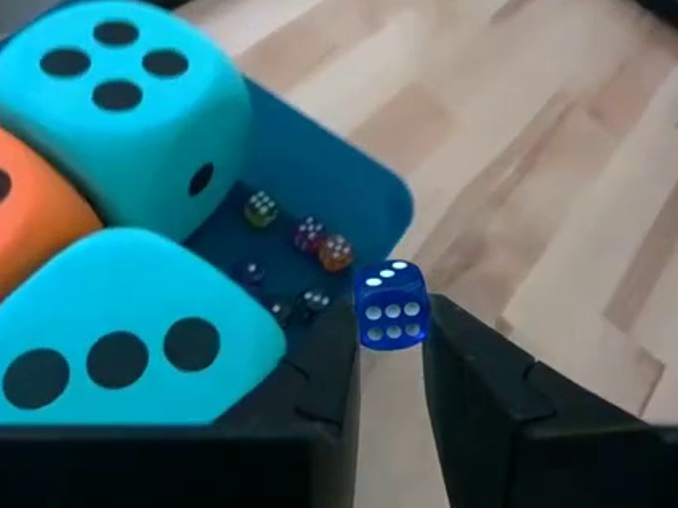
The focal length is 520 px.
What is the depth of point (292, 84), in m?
0.323
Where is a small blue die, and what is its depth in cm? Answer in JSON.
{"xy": [393, 300], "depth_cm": 9.8}
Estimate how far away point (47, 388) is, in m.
0.144
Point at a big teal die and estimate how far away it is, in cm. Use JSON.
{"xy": [111, 85], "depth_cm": 19.1}
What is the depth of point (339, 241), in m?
0.261
